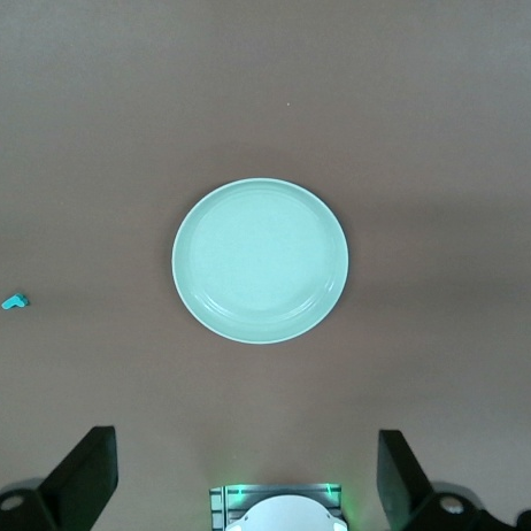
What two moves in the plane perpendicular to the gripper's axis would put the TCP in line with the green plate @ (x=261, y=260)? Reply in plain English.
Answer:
Move the gripper 0.3 inches to the left and 1.5 inches up.
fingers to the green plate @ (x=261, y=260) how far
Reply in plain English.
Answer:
roughly 14.4 inches
